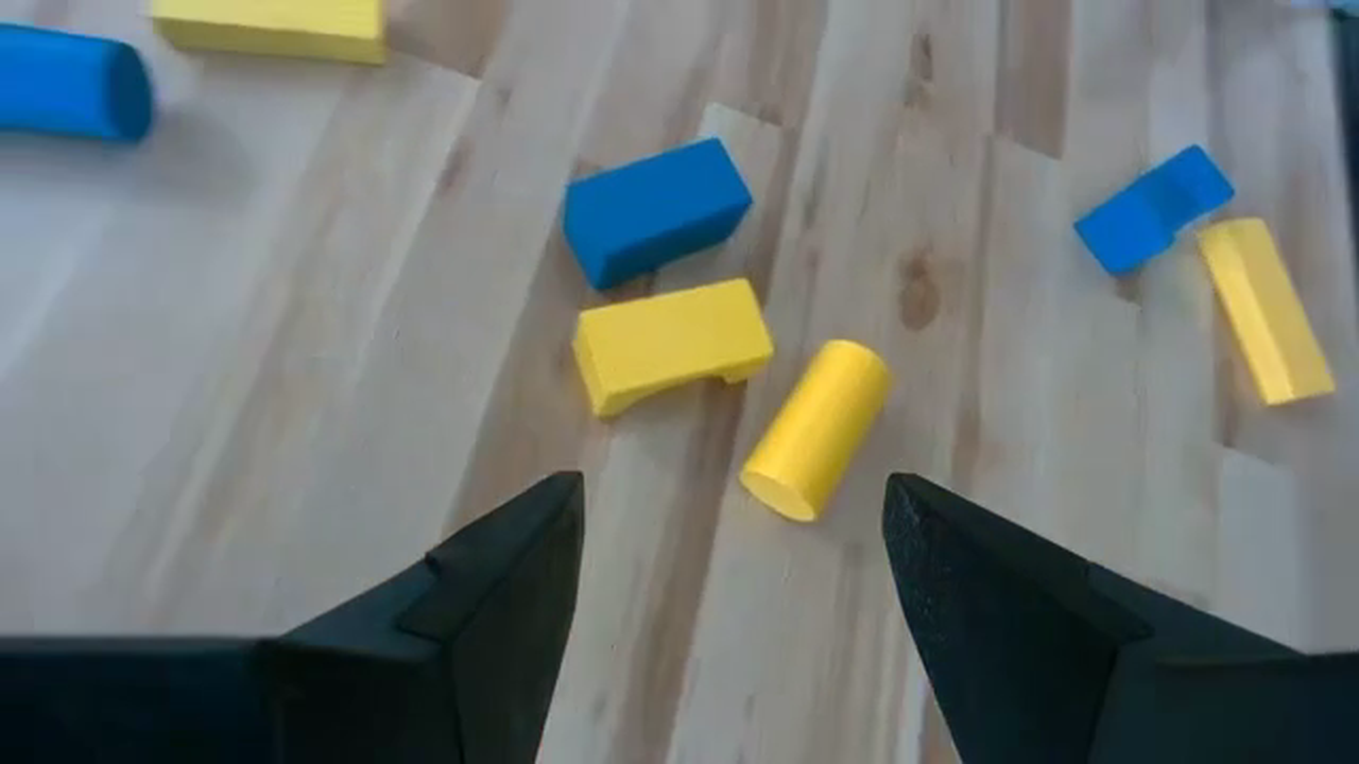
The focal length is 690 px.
width of the yellow cylinder at (816, 431) less than 1.5 centimeters? Reply YES or NO. NO
Direction in the image for moving the blue block at (655, 209) to the yellow block at (672, 342)? Answer up or down. down
Say whether the blue block at (655, 209) appears up or down from the yellow cylinder at (816, 431) in the image. up
